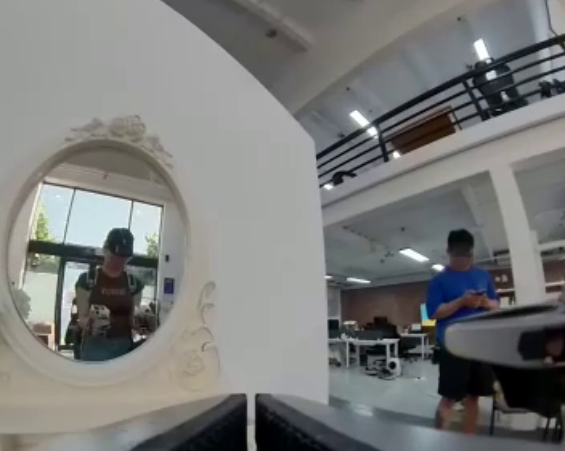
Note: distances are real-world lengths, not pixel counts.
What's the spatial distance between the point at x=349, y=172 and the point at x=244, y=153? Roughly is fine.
approx. 3.1 meters

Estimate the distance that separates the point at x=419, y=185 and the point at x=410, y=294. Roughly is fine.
approx. 3.8 meters

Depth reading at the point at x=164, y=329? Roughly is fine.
approx. 0.5 meters

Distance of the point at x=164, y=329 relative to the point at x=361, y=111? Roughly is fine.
approx. 5.6 meters

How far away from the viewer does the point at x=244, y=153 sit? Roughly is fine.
approx. 1.0 meters

